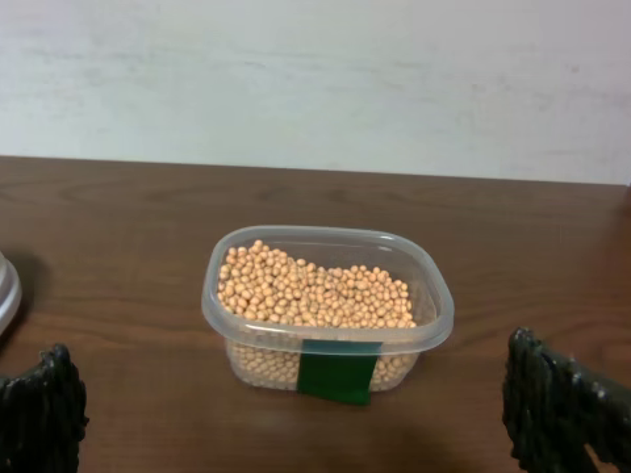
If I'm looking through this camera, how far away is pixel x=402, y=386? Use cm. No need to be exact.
Its depth is about 31 cm.
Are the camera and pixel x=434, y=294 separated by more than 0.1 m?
Yes
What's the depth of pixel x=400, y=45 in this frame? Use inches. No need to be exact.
It's about 22 in away.
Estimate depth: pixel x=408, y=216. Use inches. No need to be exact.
About 21 in.
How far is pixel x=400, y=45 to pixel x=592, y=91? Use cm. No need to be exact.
roughly 28 cm
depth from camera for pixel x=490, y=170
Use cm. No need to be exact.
66 cm or so.
